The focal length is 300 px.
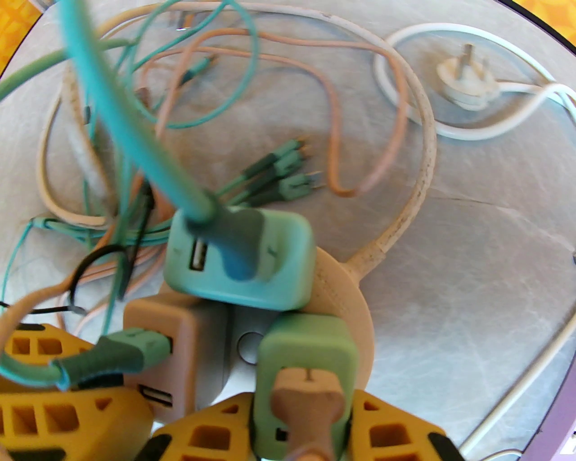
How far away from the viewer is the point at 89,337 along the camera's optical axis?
0.524 feet

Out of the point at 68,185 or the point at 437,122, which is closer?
the point at 437,122

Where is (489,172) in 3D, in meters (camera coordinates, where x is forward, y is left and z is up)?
(0.143, -0.118, 0.044)

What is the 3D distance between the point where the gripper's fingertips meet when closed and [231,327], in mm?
36

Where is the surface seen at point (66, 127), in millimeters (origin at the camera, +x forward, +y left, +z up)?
(174, 181, 97)

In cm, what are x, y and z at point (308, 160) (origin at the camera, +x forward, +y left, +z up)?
(15.3, -1.0, 4.5)

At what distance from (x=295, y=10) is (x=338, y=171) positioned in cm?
13.0

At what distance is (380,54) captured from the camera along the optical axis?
0.151 m

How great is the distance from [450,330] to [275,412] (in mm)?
118

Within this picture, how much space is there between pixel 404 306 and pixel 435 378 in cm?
4.7

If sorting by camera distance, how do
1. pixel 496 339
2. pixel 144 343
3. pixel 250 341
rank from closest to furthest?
pixel 144 343 < pixel 250 341 < pixel 496 339

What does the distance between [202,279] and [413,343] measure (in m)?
0.116

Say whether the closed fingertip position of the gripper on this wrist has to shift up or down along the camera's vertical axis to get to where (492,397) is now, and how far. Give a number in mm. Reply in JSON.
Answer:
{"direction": "down", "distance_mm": 43}

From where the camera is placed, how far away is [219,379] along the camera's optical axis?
0.102 meters

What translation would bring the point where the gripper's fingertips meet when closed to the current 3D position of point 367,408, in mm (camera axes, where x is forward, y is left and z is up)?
(-13, -21, 2)

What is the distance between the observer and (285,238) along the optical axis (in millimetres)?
77

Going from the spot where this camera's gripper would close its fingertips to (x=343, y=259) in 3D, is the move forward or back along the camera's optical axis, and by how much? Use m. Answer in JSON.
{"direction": "forward", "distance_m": 0.058}

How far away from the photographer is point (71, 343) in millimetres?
76

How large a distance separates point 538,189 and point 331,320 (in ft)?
0.546

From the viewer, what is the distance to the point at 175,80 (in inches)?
6.27

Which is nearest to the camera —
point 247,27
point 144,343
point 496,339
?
point 144,343

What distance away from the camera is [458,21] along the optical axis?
15.1cm

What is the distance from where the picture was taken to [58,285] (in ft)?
0.531

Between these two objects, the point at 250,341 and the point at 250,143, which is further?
the point at 250,143

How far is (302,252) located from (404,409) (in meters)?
0.124

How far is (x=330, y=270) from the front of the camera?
10.2 centimetres
